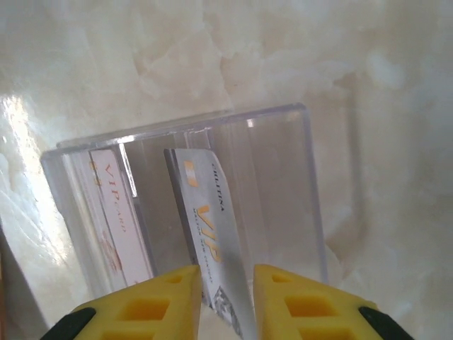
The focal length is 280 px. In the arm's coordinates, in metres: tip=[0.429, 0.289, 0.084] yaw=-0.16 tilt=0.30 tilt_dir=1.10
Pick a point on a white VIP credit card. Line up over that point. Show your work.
White VIP credit card: at (199, 180)
Going straight down, the gripper lands at: (224, 256)
Offset right in the picture ≈ -0.009 m
Offset up in the picture ≈ 0.028 m
Picture right, in the arm's axes = (cos(yaw), sin(yaw)) = (cos(-0.16), sin(-0.16)) = (0.987, -0.159)
Picture up, in the arm's axes = (-sin(yaw), cos(yaw)) = (0.159, 0.987)
Move = offset right · picture right + offset up · picture up = -0.009 · (0.987, -0.159) + 0.028 · (0.159, 0.987) = (-0.004, 0.029) m
New position = tip + move = (0.429, 0.289) + (-0.004, 0.029) = (0.425, 0.318) m
Length of the move = √((-0.004)² + 0.029²) = 0.029 m
Lined up to begin with (within 0.02 m)? 0.029 ≥ 0.02, so no
